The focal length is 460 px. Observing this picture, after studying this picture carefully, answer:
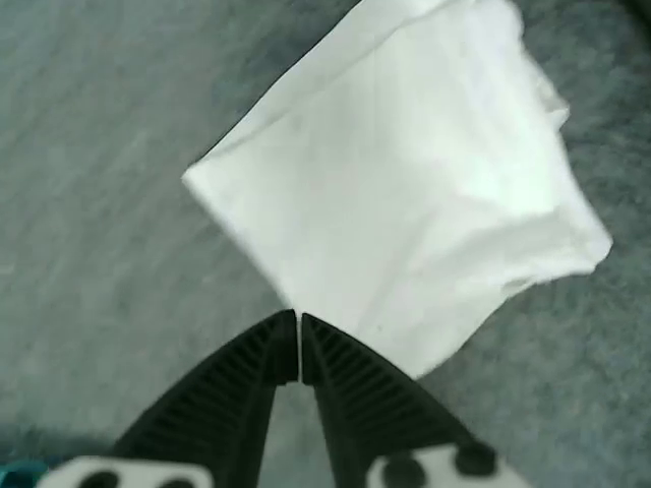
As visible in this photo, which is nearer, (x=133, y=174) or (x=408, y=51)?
(x=408, y=51)

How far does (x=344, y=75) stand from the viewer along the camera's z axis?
24.4cm

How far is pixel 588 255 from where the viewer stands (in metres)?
0.22

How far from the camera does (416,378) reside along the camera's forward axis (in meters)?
0.25

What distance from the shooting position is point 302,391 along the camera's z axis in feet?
0.83

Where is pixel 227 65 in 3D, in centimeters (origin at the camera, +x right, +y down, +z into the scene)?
(-5.2, -9.8, 25.1)

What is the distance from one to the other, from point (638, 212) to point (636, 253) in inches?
0.81

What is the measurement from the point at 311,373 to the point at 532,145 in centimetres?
16.9

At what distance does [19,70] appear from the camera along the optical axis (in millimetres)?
264

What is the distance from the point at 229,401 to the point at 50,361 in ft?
0.73

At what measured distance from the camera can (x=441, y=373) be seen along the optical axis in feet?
0.80

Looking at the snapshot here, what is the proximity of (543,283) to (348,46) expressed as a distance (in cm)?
16.0

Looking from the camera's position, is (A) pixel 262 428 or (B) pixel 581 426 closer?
(A) pixel 262 428

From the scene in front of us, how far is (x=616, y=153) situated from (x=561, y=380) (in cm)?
11.9

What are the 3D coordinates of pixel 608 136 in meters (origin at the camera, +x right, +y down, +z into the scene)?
(0.144, -0.055, 0.232)

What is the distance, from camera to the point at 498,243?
0.750 feet

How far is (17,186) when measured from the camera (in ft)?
0.87

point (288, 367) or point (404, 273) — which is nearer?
point (288, 367)

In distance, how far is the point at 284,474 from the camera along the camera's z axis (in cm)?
25.5

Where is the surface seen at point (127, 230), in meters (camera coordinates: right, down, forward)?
(-0.111, -0.009, 0.260)

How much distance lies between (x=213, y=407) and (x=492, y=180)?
18.4cm
